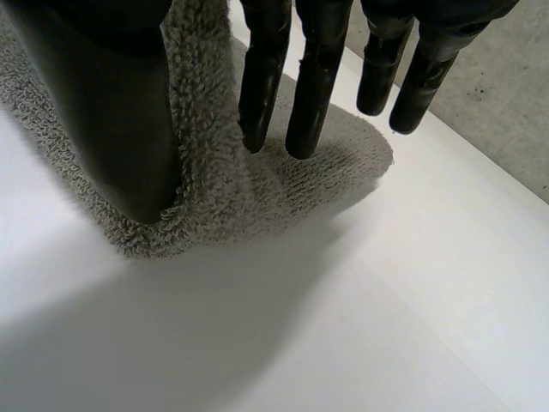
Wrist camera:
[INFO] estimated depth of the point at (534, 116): 22 inches.
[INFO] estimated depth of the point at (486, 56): 23 inches.
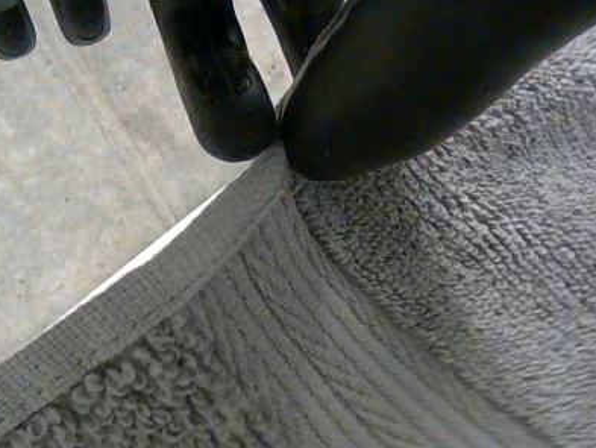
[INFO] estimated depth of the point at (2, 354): 21 inches.
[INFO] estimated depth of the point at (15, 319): 21 inches.
